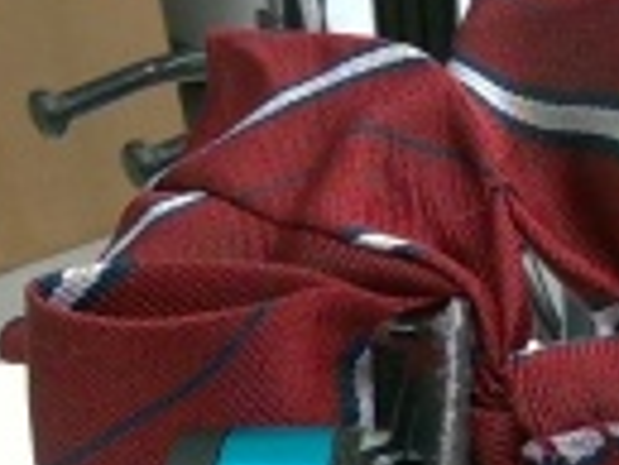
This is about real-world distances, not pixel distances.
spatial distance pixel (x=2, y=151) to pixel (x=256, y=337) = 1.85 meters
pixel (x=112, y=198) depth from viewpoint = 2.01 meters
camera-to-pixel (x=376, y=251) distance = 0.12 meters
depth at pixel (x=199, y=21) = 2.38 meters
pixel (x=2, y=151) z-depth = 1.88 meters
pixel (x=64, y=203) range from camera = 1.96 meters
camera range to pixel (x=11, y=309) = 1.85 meters
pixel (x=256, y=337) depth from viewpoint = 0.10 meters
